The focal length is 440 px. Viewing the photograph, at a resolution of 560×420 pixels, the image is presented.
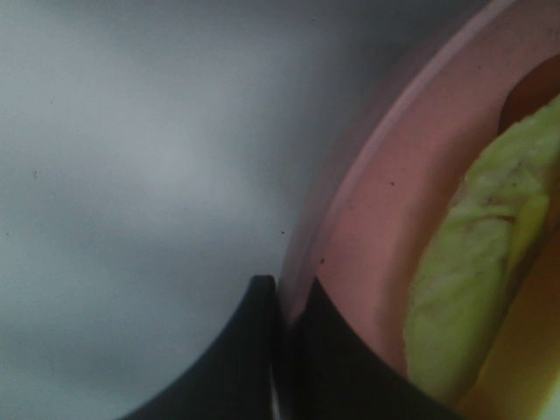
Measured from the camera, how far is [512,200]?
122 millimetres

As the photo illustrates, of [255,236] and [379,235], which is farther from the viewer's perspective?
[255,236]

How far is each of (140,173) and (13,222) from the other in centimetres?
5.5

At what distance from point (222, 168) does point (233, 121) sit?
0.077 feet

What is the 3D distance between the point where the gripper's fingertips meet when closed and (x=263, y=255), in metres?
0.116

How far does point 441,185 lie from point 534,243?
30mm

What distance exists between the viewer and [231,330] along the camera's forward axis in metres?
0.087

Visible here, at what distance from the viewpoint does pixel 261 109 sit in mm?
214

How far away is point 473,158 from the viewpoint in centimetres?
12.5

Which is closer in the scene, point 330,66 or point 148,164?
point 148,164

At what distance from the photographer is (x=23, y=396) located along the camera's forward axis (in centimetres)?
20.6

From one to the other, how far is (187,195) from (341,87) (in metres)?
0.096

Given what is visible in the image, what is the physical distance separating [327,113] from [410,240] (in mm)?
114

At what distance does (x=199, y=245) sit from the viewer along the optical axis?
0.722ft

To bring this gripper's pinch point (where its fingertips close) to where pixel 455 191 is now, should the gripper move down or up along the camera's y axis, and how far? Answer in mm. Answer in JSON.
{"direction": "up", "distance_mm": 32}

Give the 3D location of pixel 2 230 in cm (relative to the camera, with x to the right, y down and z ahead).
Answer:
(-11.6, 1.5, 18.4)

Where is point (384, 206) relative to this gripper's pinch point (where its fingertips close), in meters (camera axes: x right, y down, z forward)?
(0.029, -0.027, 0.002)

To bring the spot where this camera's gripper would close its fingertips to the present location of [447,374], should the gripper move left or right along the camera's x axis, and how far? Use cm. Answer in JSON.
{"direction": "right", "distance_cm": 4.9}

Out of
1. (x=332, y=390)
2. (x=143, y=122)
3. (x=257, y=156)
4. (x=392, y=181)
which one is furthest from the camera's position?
(x=257, y=156)

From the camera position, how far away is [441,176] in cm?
12.5

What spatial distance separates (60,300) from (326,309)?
0.155 meters

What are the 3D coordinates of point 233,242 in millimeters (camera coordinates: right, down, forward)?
(-24, 26, 227)

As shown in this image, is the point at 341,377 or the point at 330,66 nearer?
the point at 341,377

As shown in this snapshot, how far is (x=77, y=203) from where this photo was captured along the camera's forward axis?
0.193m

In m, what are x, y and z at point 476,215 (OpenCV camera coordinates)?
(0.055, 0.006, 0.123)

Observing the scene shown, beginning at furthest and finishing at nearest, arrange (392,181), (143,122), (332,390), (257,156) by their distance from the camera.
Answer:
(257,156) → (143,122) → (392,181) → (332,390)

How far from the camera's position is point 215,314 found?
0.235 m
